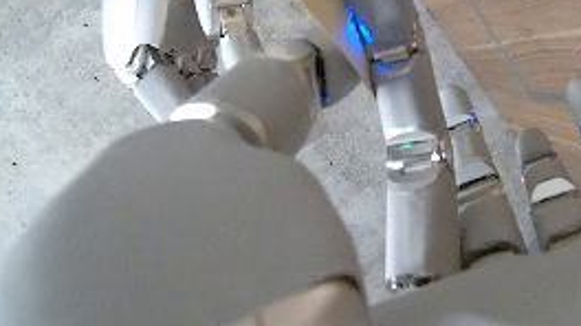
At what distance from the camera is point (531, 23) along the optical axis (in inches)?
20.55

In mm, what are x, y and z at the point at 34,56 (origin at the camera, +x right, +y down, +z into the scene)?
(-407, -166, 926)

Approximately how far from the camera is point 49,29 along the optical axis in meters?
0.918

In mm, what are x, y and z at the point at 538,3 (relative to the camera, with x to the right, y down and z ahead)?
(267, -159, 479)

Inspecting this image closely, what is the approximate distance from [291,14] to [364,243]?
1.357ft

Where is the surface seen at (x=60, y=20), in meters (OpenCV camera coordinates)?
(-0.365, -0.220, 0.915)

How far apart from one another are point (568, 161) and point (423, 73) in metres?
0.707

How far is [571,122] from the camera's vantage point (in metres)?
0.593

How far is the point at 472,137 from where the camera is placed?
0.151m

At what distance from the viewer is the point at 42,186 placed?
0.955 metres

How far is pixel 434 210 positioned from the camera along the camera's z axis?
112 mm

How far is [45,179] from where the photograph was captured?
3.130 feet

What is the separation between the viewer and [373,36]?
12.0 cm

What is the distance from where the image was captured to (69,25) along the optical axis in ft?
3.001

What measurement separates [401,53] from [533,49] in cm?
52.9
